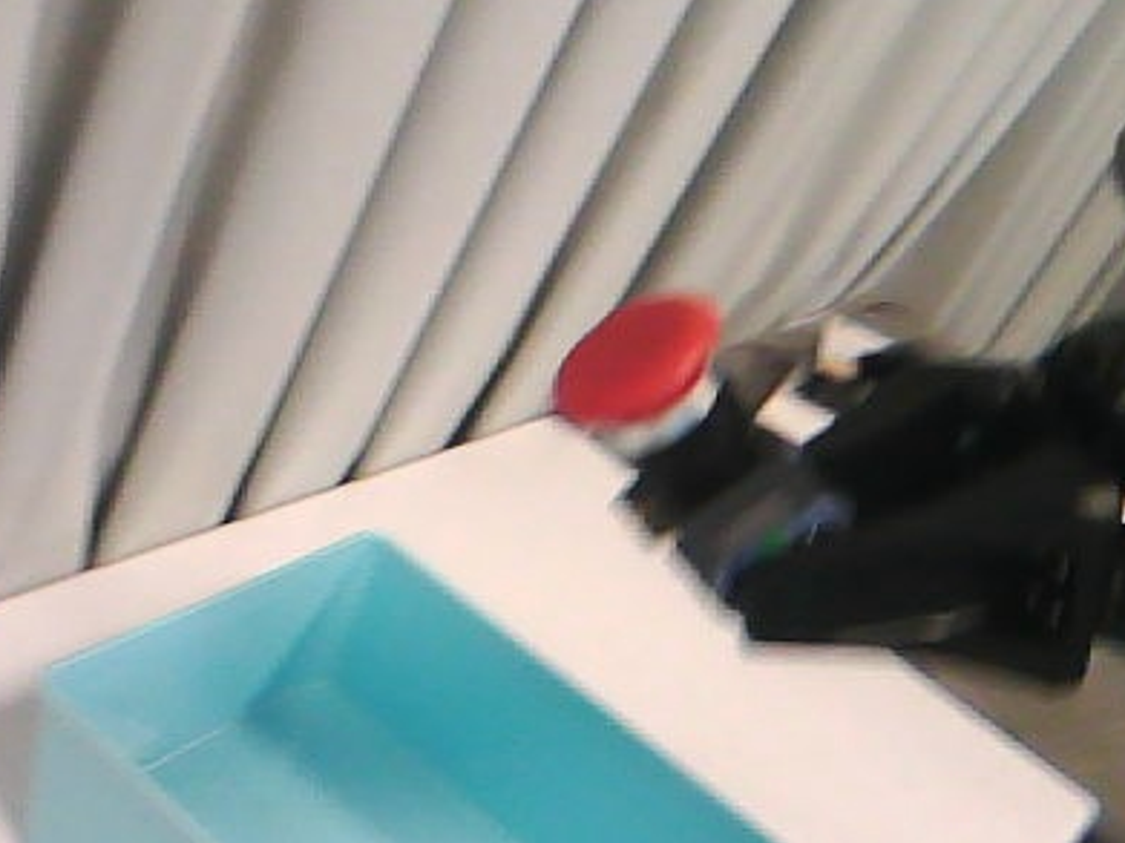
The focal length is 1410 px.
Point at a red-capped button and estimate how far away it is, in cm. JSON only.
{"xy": [645, 355], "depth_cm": 28.2}
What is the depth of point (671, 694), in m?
0.915
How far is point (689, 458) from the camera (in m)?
0.296
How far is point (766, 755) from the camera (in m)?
0.903
